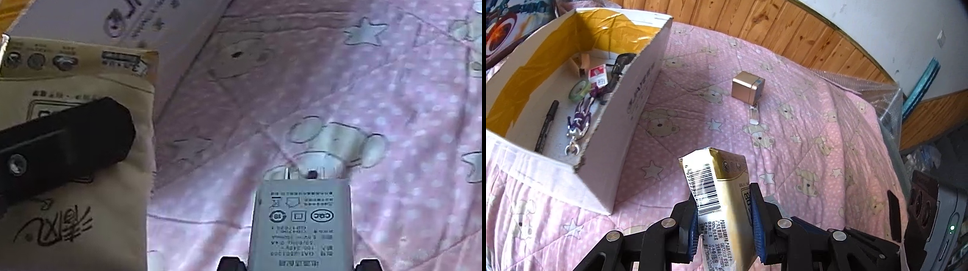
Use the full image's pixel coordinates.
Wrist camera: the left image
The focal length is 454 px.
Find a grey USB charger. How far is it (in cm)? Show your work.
Pixel: (298, 255)
Endpoints: (249, 251), (353, 251)
Size in the image = 353 - 249 = 104 px
Physical size ≈ 2.8 cm
Depth = focal length · physical size / size in the image = 454 · 2.8 / 104 = 12.2 cm
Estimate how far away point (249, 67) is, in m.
0.30
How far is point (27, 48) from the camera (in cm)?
11.8
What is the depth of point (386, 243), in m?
0.20
